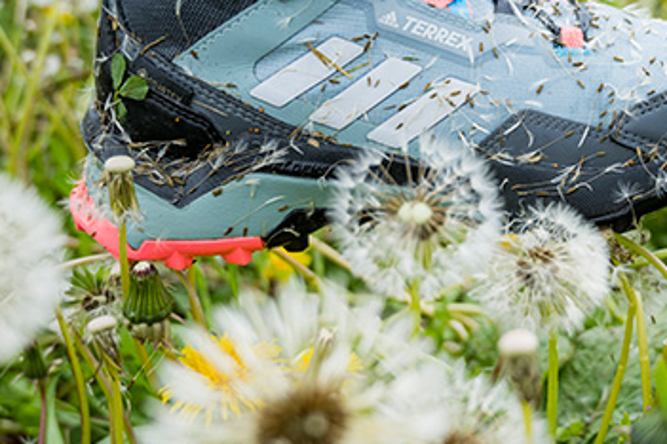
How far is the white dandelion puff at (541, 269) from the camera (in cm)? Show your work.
Opposite edges: (584, 219), (505, 328)
True size ≈ 3.7 cm
Apparent size = √((584 - 505)² + (328 - 219)²) = 135 px
Focal length ≈ 1090 px
Distance = focal length · true size / apparent size = 1090 · 3.7 / 135 = 29.9 cm
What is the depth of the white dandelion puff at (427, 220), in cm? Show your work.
Opposite edges: (330, 220), (503, 220)
True size ≈ 4.7 cm
Apparent size = 503 - 330 = 173 px
Distance = focal length · true size / apparent size = 1090 · 4.7 / 173 = 29.6 cm
